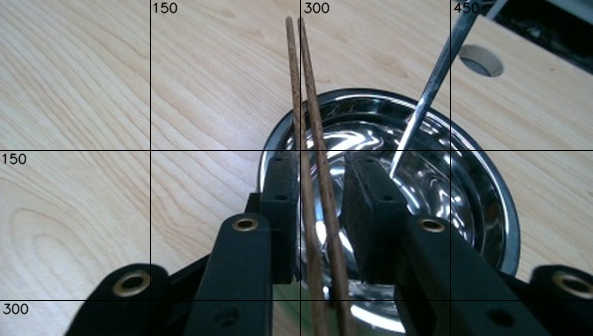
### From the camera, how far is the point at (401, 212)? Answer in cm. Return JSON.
{"answer_cm": 7.5}

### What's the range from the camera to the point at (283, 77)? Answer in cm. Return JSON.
{"answer_cm": 25.6}

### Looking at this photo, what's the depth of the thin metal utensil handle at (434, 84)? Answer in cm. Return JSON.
{"answer_cm": 18.3}

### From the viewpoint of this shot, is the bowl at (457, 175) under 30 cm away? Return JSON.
{"answer": true}

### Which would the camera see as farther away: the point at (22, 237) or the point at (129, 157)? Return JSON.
{"answer": "point at (129, 157)"}

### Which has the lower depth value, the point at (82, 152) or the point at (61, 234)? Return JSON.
{"answer": "point at (61, 234)"}

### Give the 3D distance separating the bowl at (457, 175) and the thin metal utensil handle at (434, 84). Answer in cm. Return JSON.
{"answer_cm": 5.7}

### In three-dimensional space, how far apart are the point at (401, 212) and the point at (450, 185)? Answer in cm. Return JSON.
{"answer_cm": 12.9}

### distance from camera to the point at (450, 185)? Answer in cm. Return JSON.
{"answer_cm": 18.5}

